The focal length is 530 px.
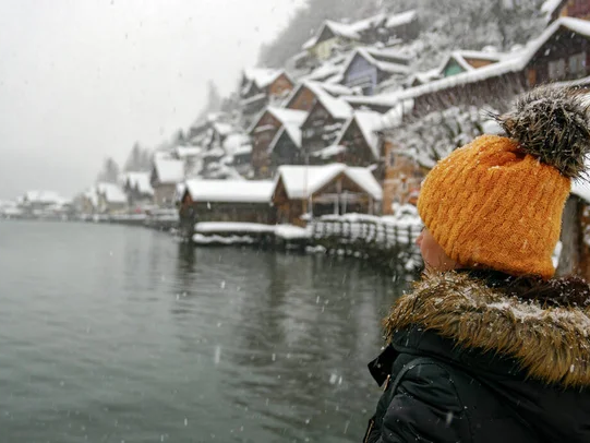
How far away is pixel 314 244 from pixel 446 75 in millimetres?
13133

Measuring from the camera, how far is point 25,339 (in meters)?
8.91

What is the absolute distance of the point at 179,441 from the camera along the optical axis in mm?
5286

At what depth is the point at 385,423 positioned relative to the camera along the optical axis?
133cm

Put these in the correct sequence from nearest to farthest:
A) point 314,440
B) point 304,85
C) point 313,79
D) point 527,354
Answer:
point 527,354, point 314,440, point 304,85, point 313,79

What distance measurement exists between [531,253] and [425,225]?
1.12ft

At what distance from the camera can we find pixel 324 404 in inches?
248

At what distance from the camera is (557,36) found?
20.8 meters

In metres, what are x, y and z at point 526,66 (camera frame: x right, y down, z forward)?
(10.10, -6.79, 22.93)

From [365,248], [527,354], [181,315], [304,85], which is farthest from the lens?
[304,85]

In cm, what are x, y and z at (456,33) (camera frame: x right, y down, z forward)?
(1247, -1453, 4062)

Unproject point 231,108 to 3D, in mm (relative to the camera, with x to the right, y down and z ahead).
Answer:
(-9253, -16520, 77381)

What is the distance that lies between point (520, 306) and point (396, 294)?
1376 centimetres

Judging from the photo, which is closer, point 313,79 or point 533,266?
point 533,266

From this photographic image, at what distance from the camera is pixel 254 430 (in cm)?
559

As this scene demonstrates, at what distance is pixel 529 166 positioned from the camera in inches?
58.2

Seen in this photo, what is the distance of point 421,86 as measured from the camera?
95.0 feet

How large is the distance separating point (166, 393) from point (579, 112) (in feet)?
19.9

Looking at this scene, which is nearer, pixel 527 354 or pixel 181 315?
pixel 527 354

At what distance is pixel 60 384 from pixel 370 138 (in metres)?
30.9

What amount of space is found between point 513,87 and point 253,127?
3016 cm

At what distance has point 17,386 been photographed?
6.67 meters

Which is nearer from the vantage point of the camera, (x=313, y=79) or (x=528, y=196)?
(x=528, y=196)
